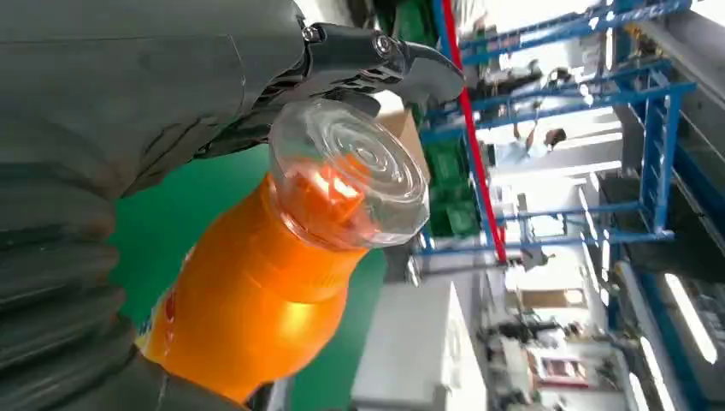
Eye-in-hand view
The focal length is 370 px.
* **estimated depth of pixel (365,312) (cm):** 80.8
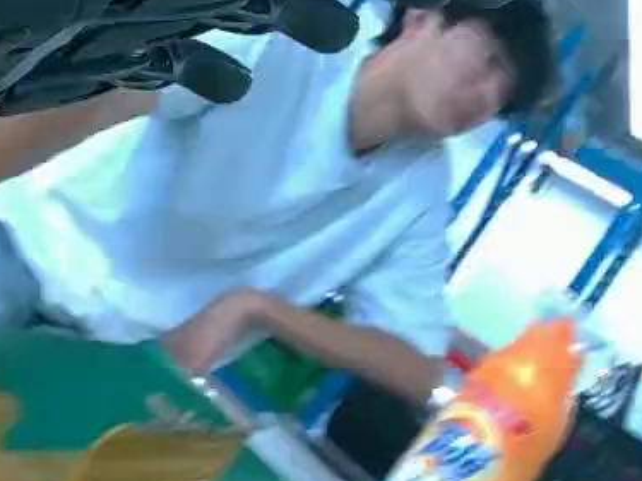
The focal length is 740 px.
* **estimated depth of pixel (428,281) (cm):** 103.9
